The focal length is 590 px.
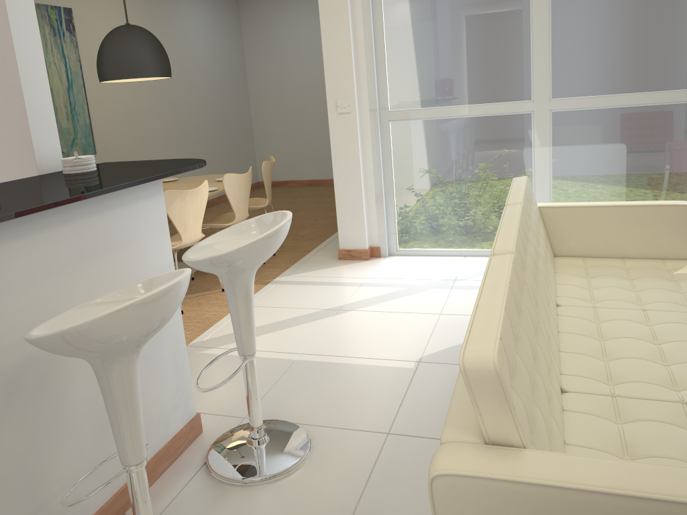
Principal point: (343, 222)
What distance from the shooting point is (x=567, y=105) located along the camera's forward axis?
4.58 meters

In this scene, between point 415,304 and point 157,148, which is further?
point 157,148

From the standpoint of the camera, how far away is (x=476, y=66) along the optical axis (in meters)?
4.73

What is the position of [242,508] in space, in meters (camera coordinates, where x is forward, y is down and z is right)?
(2.18, 1.05, -0.37)

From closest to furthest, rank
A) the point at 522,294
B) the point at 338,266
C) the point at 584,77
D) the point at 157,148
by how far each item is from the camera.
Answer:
the point at 522,294, the point at 584,77, the point at 338,266, the point at 157,148

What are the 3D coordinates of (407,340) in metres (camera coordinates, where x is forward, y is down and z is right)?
(3.50, 0.70, 0.38)

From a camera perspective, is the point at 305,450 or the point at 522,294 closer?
the point at 522,294

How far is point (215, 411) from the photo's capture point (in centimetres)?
289

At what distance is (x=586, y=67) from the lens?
4.49 metres

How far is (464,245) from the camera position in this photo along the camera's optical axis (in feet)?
16.7

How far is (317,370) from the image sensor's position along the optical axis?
322cm

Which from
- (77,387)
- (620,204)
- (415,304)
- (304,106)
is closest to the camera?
(77,387)

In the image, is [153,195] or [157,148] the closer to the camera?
[153,195]

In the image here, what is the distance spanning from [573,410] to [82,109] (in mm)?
5874

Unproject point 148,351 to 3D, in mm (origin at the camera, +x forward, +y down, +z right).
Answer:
(2367, 513, -777)

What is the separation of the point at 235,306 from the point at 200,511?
757 millimetres

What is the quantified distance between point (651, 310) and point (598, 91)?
247cm

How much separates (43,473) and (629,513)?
5.54 ft

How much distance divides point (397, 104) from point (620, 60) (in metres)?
1.72

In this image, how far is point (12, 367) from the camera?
1.76m

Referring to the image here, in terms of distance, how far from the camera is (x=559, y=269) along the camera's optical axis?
10.4 ft

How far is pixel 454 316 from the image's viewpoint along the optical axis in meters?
3.82

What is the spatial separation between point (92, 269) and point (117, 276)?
0.13m
